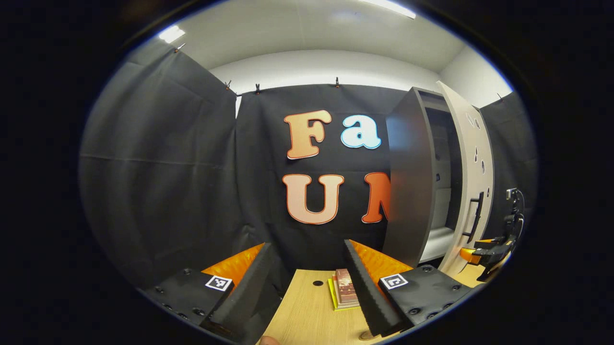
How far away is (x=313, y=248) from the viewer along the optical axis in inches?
31.94

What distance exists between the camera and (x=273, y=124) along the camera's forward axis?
908 mm

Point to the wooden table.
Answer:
(307,314)

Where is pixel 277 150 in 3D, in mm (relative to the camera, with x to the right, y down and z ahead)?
(-168, -155, 896)

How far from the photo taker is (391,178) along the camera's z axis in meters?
0.636

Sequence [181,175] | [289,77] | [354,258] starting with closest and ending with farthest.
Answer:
[354,258]
[181,175]
[289,77]

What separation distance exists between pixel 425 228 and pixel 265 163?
87.9 centimetres

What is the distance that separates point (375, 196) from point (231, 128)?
0.978 metres

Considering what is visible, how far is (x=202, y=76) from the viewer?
1.645 feet

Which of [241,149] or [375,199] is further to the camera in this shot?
[241,149]

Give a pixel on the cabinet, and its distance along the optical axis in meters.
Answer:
(407, 182), 0.475 meters

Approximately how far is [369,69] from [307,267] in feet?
5.991

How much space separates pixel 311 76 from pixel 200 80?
78.4 cm

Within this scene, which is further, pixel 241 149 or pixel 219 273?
pixel 241 149

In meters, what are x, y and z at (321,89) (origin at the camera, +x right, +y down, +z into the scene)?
(0.104, -0.641, 0.888)

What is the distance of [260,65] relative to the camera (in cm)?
110.5

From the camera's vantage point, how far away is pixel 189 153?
20.28 inches

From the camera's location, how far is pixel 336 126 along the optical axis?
0.843 meters

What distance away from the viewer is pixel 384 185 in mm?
752
